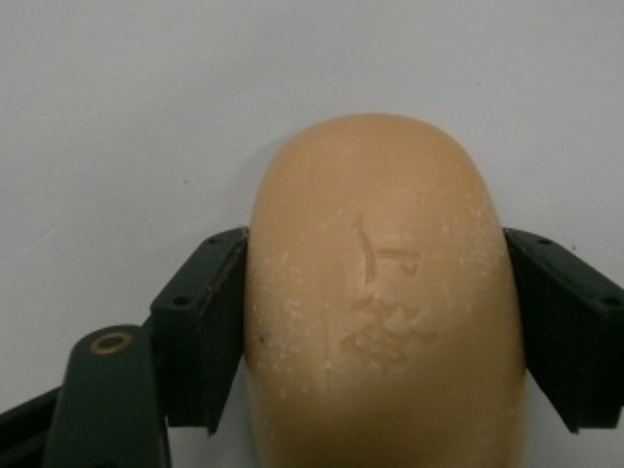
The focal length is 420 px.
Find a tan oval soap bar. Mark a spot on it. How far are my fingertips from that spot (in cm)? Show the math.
Where the fingertips would meet: at (365, 262), depth ≈ 11.4 cm
Tan oval soap bar: at (385, 359), depth ≈ 6.7 cm
Ahead = object depth - fingertip depth = 6.7 - 11.4 = -4.7 cm
Right of the fingertips ≈ -0.1 cm
Down from the fingertips ≈ 1.2 cm
Distance = √(ahead² + right² + down²) = √((-4.7)² + (-0.1)² + 1.2²) = 4.9 cm
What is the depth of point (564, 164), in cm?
12.2
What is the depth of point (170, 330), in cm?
6.5
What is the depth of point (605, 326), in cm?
6.4
